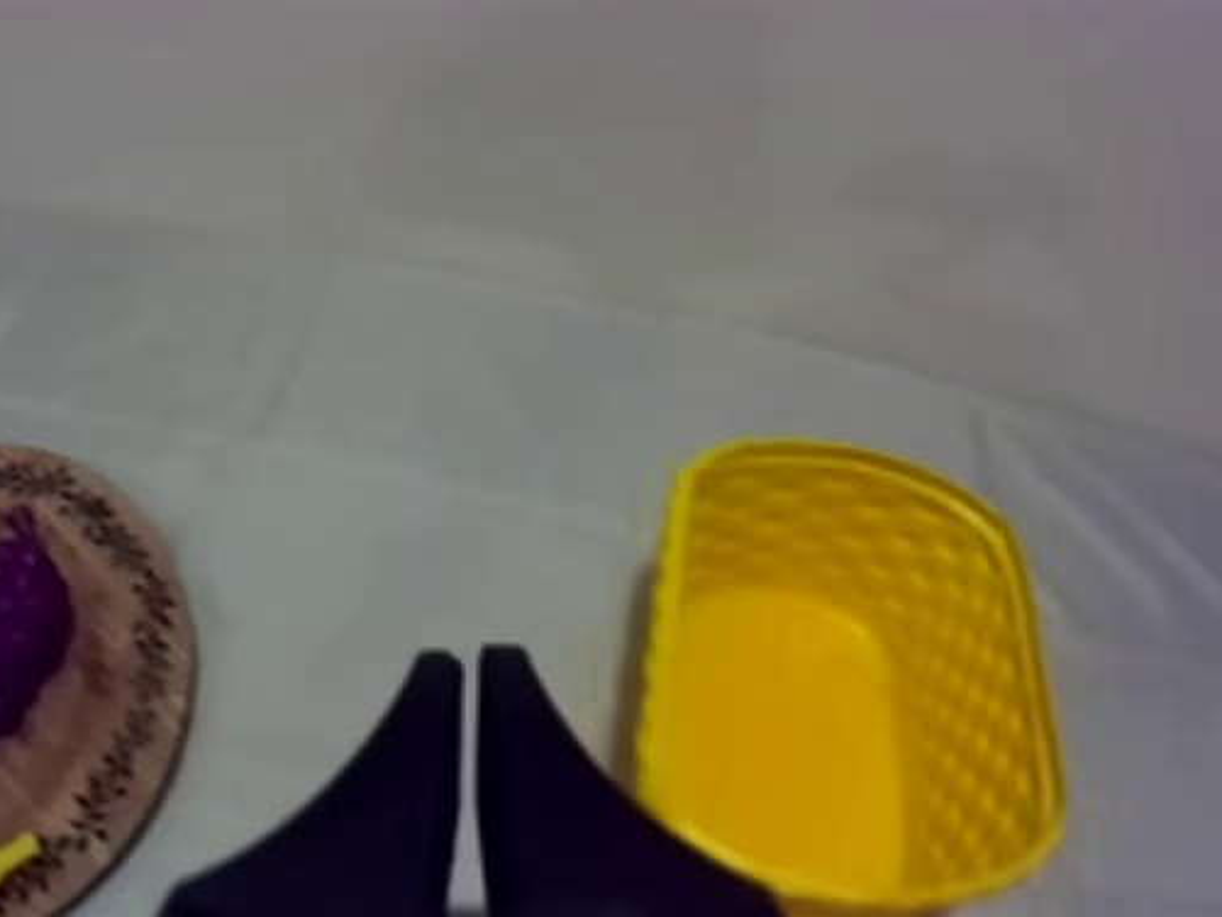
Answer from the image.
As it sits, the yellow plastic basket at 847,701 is 11 cm tall.
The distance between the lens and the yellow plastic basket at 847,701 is 46 cm.
